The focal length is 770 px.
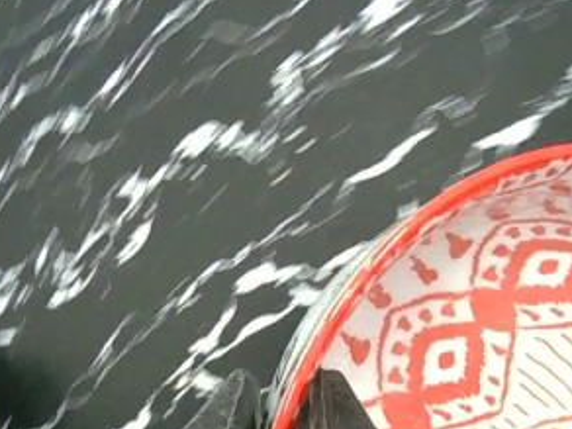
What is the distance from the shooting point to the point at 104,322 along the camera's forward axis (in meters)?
0.467

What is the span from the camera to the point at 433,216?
0.132 m

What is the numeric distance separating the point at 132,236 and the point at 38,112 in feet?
0.452

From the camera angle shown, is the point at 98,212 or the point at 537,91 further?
the point at 98,212

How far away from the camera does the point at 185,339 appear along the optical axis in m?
0.442

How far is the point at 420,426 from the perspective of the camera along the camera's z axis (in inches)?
5.96

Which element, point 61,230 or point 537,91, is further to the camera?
point 61,230

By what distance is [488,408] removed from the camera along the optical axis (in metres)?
0.153

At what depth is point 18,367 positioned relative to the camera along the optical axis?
18.81 inches

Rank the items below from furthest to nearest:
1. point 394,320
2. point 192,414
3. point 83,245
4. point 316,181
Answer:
point 83,245
point 316,181
point 192,414
point 394,320

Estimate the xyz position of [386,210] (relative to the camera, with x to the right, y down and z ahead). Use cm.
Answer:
(5.6, -0.2, 42.7)

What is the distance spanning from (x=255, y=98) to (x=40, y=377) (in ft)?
0.710

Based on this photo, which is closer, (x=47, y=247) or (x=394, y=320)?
(x=394, y=320)

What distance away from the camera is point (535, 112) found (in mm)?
418

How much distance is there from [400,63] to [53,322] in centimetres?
26.3

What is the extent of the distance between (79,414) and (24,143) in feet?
0.673

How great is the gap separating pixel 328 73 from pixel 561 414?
35.2 cm

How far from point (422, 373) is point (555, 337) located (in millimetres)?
29

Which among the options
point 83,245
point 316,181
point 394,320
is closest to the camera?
point 394,320

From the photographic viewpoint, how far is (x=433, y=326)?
152 mm

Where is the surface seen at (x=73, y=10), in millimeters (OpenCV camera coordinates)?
(-155, -147, 589)

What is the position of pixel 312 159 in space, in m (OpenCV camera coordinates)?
(0.016, -0.031, 0.460)

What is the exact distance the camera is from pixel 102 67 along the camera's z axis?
55.5 centimetres
